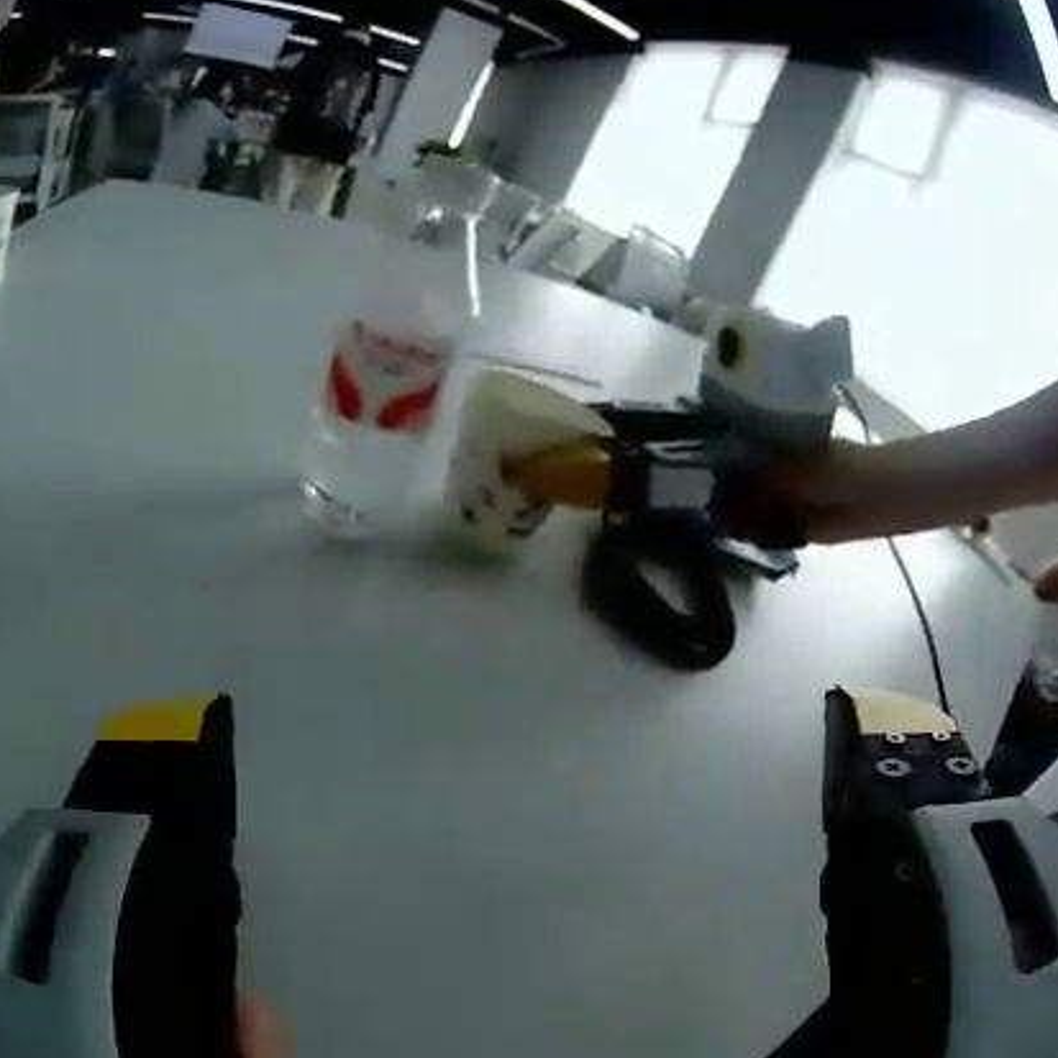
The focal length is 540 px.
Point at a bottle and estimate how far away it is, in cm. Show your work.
Pixel: (390, 365)
Edge pixels: (338, 326), (449, 367)
Size in the image = √((449 - 338)² + (367 - 326)²) = 118 px
True size ≈ 4.9 cm
Distance from the camera = focal length · true size / size in the image = 540 · 4.9 / 118 = 22.4 cm
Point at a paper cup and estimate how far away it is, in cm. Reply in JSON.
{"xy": [516, 416], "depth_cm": 25.1}
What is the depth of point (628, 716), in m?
0.230
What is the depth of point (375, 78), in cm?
205.7
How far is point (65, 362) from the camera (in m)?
0.262
